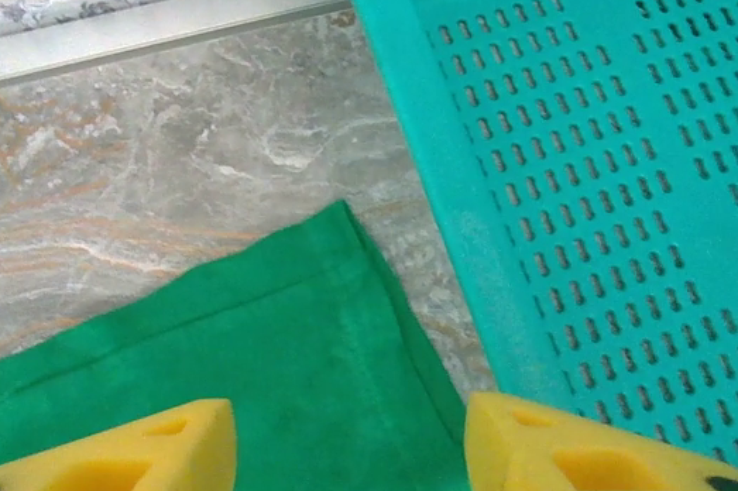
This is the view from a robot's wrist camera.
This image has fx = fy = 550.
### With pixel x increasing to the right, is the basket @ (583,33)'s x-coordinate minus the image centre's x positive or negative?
positive

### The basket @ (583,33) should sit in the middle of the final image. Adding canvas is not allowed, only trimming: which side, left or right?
left

